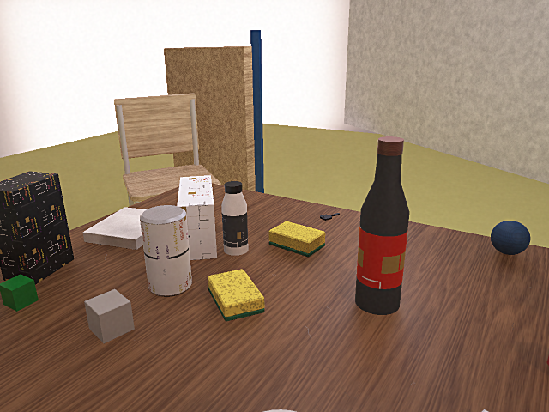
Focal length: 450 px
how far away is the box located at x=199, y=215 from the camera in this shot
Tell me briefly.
Looks like 28.5 inches.
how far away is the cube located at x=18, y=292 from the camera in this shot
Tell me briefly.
Looks like 23.8 inches.
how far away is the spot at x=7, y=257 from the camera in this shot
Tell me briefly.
Looks like 26.1 inches.
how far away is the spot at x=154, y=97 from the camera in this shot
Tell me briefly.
Looks like 89.1 inches.
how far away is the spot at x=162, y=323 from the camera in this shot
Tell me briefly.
Looks like 23.0 inches.
